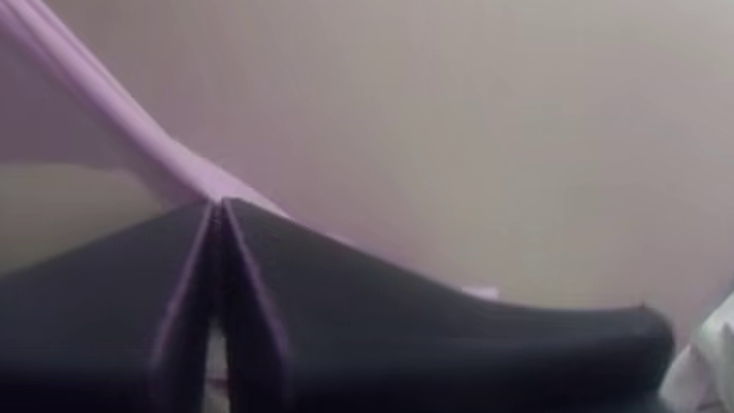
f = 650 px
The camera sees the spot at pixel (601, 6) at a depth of 556 millimeters.
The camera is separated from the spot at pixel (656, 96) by 515 millimeters.
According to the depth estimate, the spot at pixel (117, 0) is 654 millimeters from the camera.
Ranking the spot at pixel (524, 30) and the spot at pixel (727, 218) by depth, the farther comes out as the spot at pixel (524, 30).
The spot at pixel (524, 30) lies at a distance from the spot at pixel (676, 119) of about 162 millimeters.
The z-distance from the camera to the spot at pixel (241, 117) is 572 millimeters.
